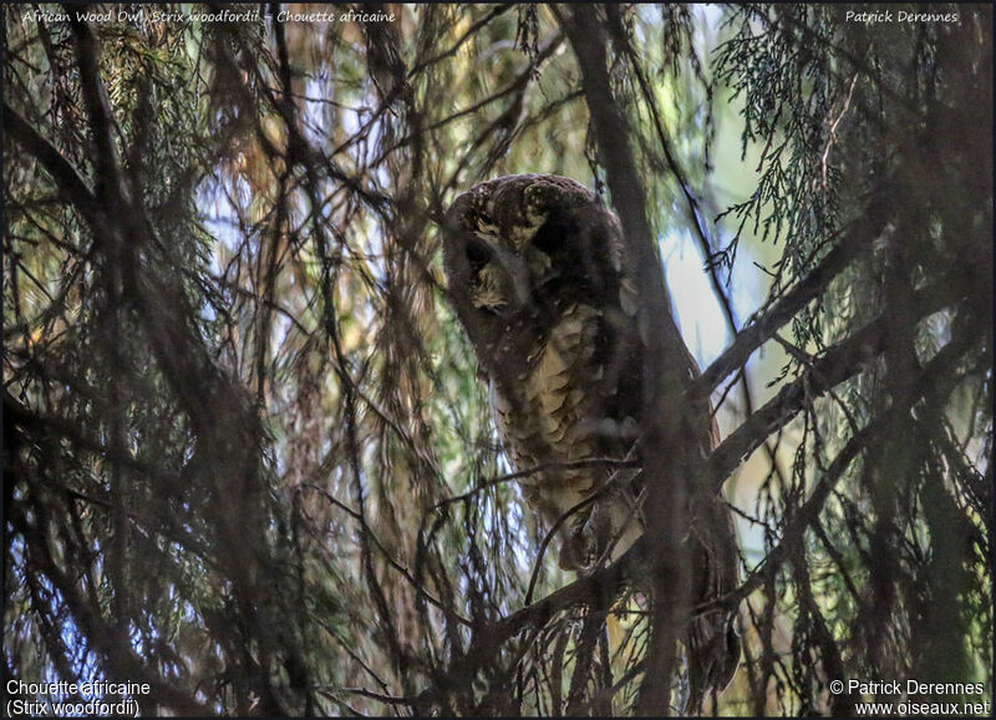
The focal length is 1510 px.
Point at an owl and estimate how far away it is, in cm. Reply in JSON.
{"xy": [578, 380], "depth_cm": 87.0}
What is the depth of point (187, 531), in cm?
68.8
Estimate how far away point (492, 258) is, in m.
0.912
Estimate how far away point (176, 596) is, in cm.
69.3
